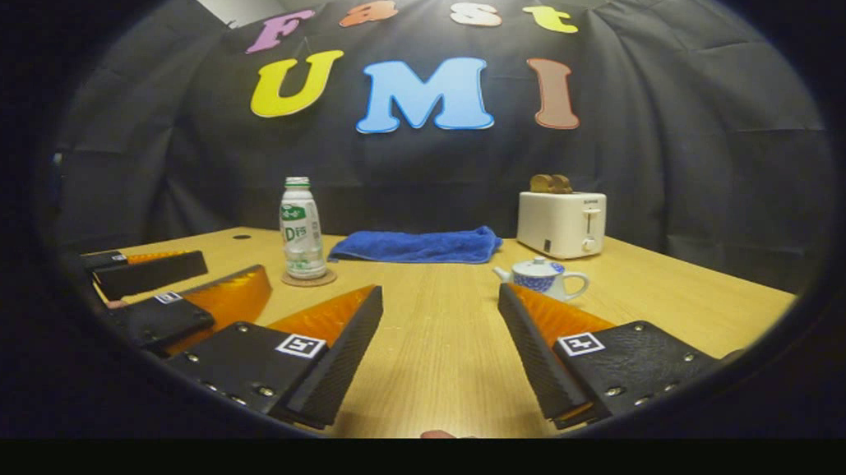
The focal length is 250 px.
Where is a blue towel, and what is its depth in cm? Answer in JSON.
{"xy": [469, 246], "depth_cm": 53.0}
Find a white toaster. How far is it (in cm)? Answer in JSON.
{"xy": [560, 217], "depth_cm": 45.5}
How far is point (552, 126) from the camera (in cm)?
61.8
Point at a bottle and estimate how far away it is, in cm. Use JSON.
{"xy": [301, 223], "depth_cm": 32.2}
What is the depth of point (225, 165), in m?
0.608
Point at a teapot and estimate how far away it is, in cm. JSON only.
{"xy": [538, 274], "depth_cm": 24.4}
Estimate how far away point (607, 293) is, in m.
0.278
